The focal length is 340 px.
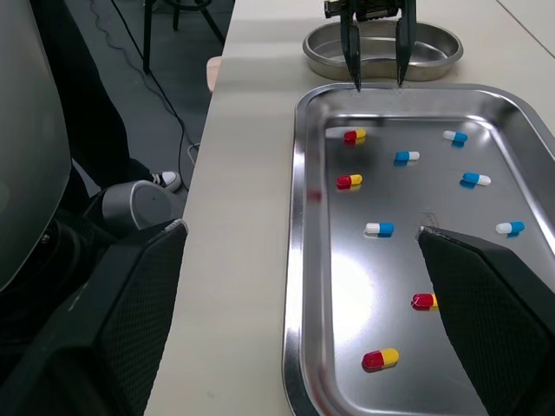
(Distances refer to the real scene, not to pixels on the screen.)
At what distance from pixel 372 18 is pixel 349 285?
0.23m

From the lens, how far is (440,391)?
179 millimetres

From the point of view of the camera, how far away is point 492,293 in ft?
0.23

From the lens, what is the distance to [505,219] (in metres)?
0.25

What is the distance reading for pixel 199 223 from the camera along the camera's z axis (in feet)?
0.85

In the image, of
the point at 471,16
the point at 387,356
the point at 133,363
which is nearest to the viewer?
the point at 133,363

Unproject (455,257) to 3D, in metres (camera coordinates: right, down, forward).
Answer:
(0.044, 0.012, 0.083)

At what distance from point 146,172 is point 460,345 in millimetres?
1283

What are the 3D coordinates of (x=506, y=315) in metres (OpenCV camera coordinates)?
(0.045, 0.021, 0.065)

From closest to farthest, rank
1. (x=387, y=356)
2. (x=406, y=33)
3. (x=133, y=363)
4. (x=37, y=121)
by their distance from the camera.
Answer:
(x=133, y=363) < (x=387, y=356) < (x=37, y=121) < (x=406, y=33)

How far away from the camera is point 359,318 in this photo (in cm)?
20.7

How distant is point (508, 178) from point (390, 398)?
0.673 ft

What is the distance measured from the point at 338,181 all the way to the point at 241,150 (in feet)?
0.32

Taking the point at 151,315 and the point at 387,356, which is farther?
the point at 387,356

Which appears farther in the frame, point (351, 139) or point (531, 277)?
point (351, 139)

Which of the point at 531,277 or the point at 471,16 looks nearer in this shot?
the point at 531,277

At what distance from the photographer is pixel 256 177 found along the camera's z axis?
28.9 cm

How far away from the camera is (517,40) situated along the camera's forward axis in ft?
1.39

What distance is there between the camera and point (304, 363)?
0.17 metres

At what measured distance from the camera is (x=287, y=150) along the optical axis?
309 mm

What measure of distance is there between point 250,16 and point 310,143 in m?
0.32

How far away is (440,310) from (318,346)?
0.12 meters

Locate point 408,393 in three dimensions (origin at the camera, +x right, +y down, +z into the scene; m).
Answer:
(0.071, 0.099, 0.180)
